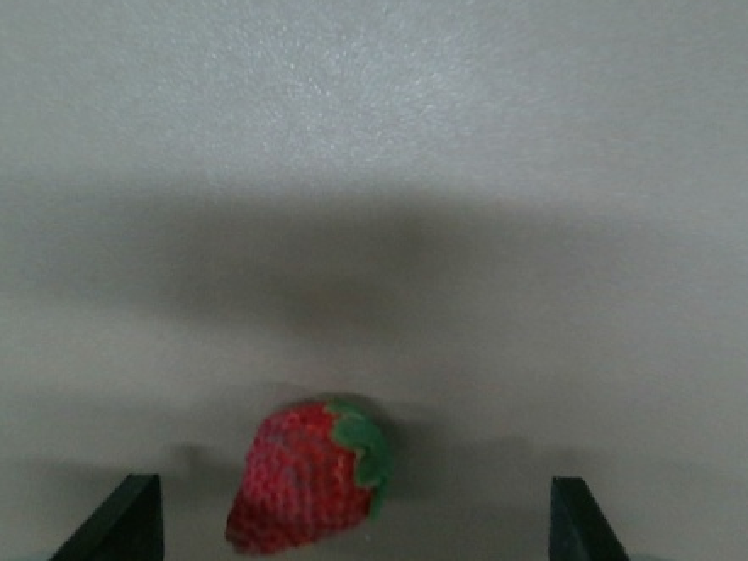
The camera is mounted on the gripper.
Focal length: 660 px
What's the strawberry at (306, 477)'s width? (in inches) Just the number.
1.3
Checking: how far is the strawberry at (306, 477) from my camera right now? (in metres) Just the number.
0.149
